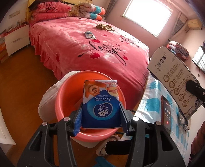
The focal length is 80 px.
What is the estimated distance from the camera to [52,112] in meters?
0.21

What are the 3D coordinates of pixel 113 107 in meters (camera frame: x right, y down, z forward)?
(0.017, 0.032, 0.101)

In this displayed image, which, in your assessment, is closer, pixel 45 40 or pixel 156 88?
pixel 156 88

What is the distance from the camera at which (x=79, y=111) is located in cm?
9.1

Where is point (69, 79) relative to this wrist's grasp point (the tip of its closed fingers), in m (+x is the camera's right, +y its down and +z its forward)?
(-0.094, -0.047, 0.085)

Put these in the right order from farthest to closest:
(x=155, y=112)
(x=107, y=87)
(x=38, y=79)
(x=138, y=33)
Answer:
(x=138, y=33) → (x=38, y=79) → (x=155, y=112) → (x=107, y=87)

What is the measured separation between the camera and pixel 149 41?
2000 millimetres

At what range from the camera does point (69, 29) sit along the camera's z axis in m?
0.58

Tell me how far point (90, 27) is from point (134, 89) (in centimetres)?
89.7

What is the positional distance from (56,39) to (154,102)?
2.244ft

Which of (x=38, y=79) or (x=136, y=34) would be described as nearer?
(x=38, y=79)

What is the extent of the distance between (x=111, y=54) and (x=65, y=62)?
0.968ft

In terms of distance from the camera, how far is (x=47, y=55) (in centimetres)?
53.1

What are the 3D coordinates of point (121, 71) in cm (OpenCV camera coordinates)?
(10.2, -6.1, 37.5)

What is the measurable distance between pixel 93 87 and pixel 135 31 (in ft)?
9.61

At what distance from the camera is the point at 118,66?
396 mm

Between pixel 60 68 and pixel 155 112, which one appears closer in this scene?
pixel 155 112

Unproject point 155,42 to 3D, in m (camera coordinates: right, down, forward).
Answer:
(1.832, -1.384, 1.891)

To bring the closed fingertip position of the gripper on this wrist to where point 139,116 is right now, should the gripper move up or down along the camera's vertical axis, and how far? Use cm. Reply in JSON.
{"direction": "down", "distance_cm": 4.9}

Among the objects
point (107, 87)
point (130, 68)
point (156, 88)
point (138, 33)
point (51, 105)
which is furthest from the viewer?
point (138, 33)

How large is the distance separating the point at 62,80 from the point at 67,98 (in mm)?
68

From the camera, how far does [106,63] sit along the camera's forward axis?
14.69 inches

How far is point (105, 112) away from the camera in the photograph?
3.82 inches

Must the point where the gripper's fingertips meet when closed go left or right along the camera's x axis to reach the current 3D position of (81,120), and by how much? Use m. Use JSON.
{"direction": "left", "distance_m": 0.025}

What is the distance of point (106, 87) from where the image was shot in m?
0.11

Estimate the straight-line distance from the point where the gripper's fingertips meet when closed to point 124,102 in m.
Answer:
0.15

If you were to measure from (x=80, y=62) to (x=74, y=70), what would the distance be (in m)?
0.07
